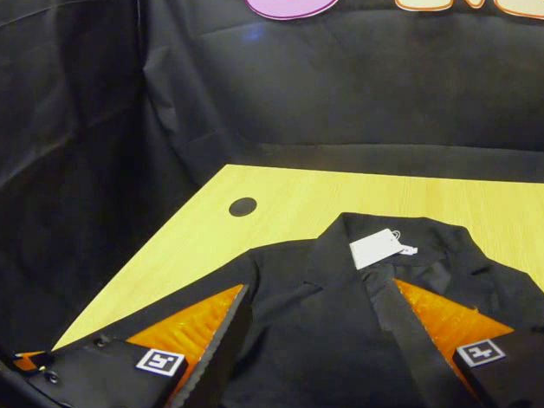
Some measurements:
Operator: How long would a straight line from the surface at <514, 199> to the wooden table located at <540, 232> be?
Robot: 0.090 metres.
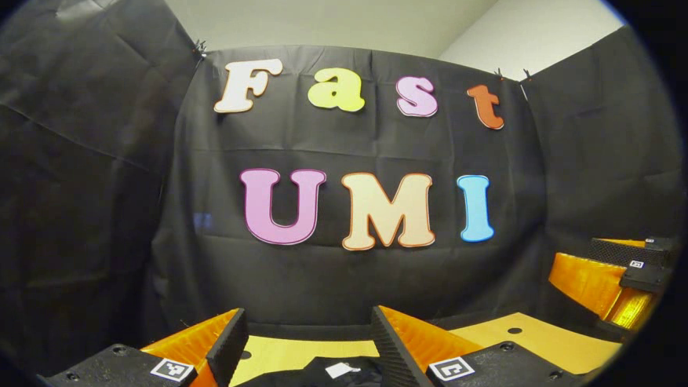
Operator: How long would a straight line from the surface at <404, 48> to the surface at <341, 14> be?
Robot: 0.810 metres.
